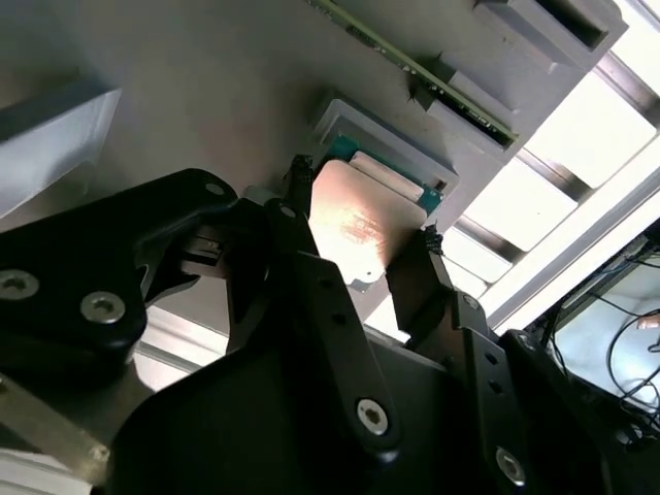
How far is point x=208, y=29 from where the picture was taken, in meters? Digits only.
0.14
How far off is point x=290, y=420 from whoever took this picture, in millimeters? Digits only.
65
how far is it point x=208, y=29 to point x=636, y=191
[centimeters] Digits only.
19
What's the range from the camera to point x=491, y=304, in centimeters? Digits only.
21
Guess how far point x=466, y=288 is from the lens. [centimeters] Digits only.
21
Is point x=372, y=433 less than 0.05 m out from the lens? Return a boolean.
false
